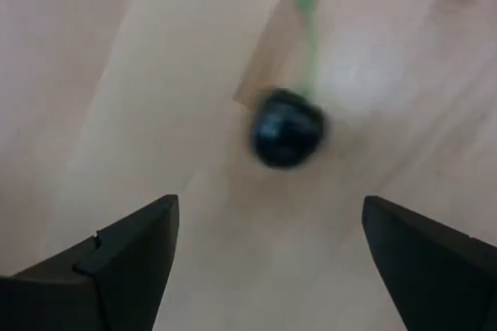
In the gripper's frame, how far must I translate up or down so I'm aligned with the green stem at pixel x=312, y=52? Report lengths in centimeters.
up 4.9 centimeters
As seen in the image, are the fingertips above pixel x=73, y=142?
no
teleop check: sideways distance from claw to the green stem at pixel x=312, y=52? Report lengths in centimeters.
right 1.3 centimeters
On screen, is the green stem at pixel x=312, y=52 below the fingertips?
no
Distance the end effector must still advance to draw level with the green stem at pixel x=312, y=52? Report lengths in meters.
0.018 meters
